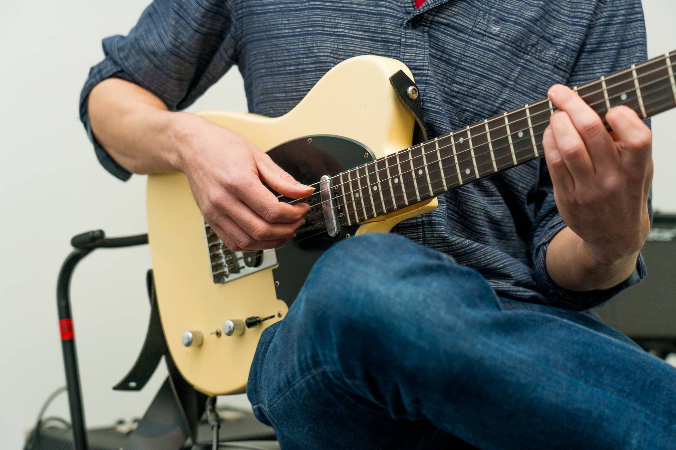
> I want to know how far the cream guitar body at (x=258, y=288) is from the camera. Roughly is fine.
0.75 m
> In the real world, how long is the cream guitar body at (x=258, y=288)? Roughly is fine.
0.38 m
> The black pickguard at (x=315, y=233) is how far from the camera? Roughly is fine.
0.70 m
